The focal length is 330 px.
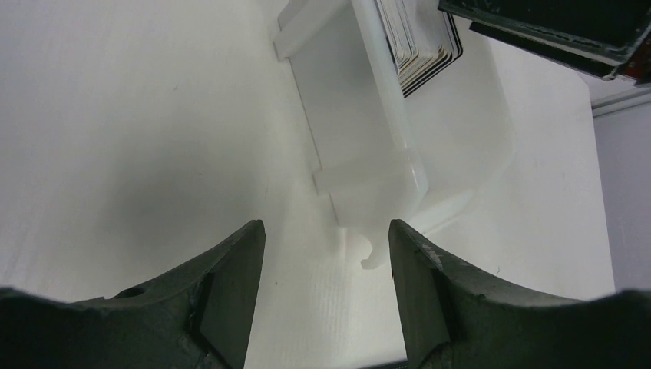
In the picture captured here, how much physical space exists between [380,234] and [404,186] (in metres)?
0.041

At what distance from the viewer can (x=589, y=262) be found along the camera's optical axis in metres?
0.473

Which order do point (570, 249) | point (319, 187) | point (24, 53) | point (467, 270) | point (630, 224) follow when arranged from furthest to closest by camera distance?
point (630, 224)
point (570, 249)
point (319, 187)
point (24, 53)
point (467, 270)

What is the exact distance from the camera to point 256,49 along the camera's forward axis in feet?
0.674

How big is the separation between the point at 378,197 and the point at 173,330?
0.133 metres

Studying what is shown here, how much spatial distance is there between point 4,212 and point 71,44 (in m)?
0.078

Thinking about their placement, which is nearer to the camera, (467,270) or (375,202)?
(467,270)

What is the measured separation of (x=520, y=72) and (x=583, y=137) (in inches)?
8.72

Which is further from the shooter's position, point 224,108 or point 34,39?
point 224,108

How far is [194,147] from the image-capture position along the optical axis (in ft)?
0.568

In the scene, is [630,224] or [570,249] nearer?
[570,249]

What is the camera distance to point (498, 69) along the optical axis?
40.7cm

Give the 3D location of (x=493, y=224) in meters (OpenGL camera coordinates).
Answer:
(0.165, -0.040, -0.336)

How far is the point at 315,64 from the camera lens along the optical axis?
196mm

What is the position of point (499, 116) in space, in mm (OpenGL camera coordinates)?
(117, 48, -228)

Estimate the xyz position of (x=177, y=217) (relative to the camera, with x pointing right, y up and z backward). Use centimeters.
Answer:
(-7.5, -1.6, -16.2)

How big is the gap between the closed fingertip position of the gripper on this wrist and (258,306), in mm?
66

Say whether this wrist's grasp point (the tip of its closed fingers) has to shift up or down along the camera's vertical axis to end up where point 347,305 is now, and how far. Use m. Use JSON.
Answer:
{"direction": "down", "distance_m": 0.058}

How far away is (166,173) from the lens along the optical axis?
163mm

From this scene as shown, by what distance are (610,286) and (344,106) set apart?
572 millimetres

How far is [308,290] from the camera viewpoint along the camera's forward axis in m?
0.198

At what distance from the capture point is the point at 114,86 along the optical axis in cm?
15.6

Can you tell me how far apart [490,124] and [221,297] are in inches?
8.52

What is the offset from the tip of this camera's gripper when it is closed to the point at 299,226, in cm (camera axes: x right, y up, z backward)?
(-1.7, -0.6, -5.3)

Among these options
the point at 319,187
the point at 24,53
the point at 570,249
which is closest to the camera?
the point at 24,53

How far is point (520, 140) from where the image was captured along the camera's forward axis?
408 mm

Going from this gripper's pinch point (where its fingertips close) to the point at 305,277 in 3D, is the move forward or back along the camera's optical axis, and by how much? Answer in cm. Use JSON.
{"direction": "forward", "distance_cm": 5.0}
